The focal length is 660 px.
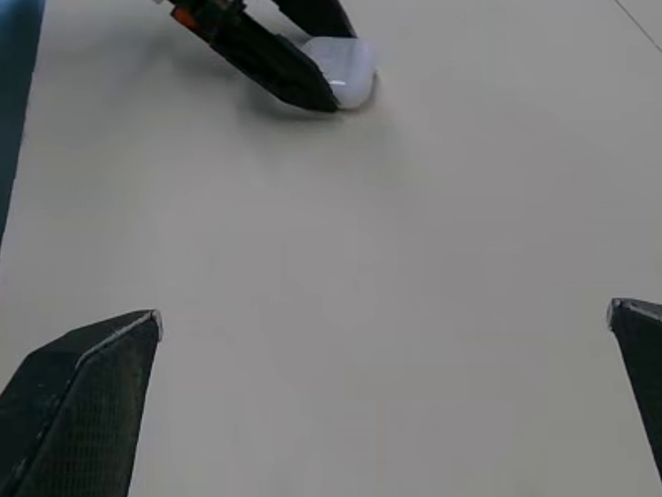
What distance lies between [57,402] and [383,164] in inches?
11.17

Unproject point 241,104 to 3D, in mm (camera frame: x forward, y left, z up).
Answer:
(369, 50, 81)

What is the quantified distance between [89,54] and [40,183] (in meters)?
0.106

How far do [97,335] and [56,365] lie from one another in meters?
0.011

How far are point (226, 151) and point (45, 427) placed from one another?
11.41 inches

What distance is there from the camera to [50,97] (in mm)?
372

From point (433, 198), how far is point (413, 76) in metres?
0.099

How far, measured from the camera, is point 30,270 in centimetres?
29.7

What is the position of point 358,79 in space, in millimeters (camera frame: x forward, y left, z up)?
(357, -15, 92)

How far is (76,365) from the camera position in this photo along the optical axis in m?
0.075

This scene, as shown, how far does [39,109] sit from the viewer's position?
0.366 m

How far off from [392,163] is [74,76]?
7.69 inches

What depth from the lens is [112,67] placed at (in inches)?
15.25

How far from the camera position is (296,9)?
37.7 centimetres

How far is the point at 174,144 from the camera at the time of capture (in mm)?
348

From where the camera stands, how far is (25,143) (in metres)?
0.349

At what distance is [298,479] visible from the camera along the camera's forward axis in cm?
23.2

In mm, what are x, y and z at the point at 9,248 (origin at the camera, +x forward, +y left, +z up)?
(305, 151, 0)
